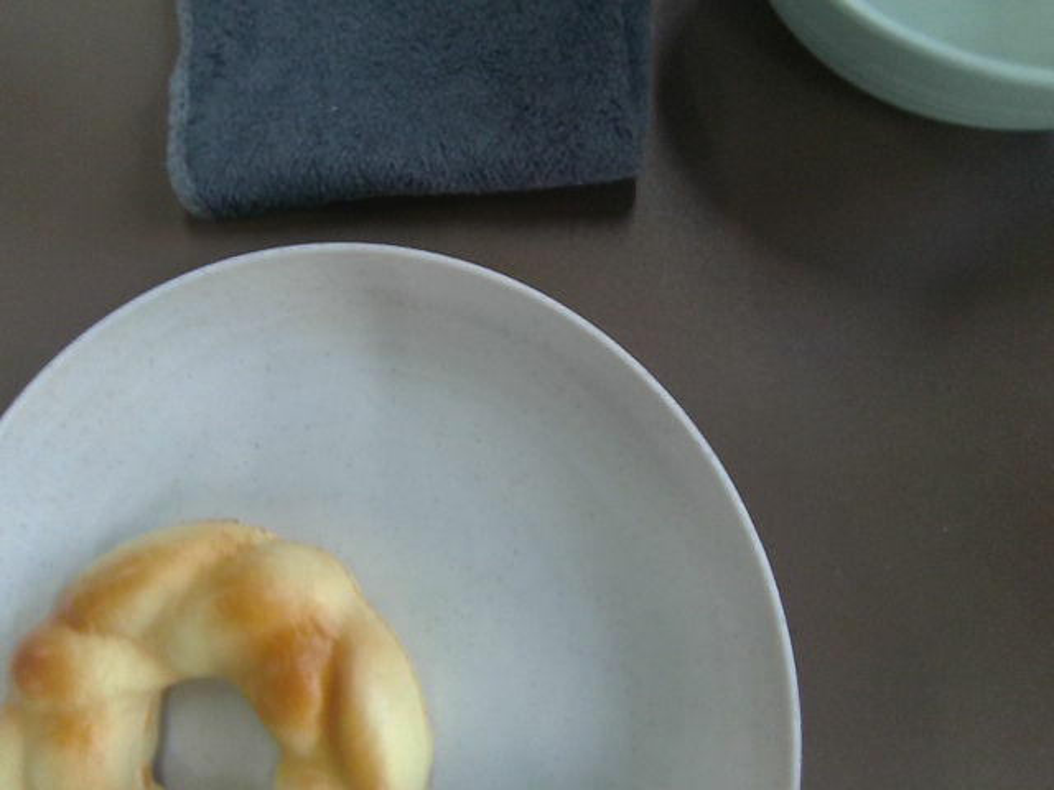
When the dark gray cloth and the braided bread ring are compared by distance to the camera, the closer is the braided bread ring.
